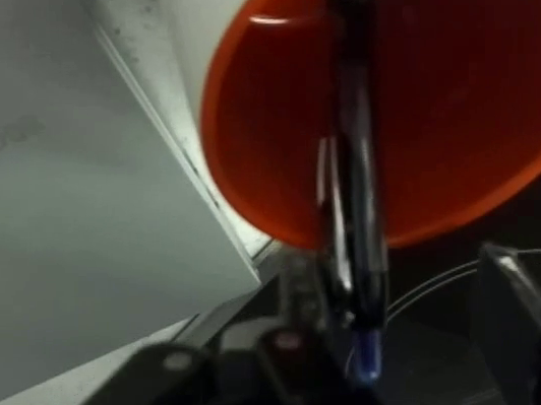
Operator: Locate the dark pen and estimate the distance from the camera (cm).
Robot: x=361, y=178, 14.9 centimetres
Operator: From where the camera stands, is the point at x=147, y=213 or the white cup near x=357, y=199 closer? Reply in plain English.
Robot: I can't answer that: there isn't a white cup in the photo.
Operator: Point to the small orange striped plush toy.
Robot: The camera can't see the small orange striped plush toy from here.
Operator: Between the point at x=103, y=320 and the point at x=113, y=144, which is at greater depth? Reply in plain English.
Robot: Looking at the point at x=103, y=320 and the point at x=113, y=144, the one further back is the point at x=103, y=320.
